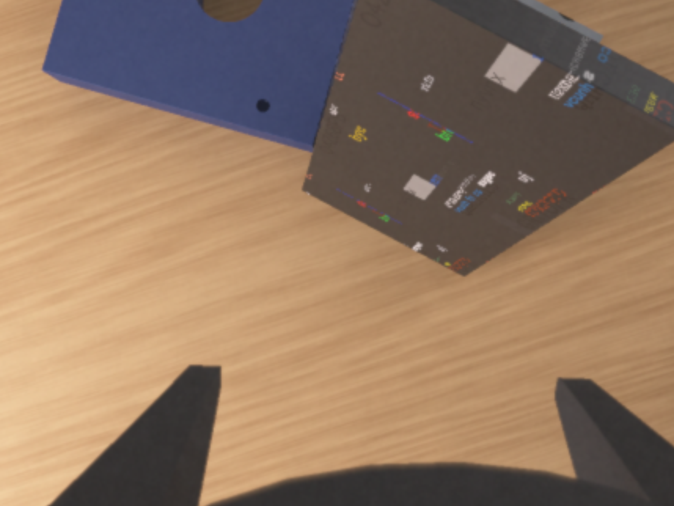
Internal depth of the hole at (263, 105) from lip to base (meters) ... 0.01
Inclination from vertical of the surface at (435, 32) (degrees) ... 16
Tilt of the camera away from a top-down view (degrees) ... 1
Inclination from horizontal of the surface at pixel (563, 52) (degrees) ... 16
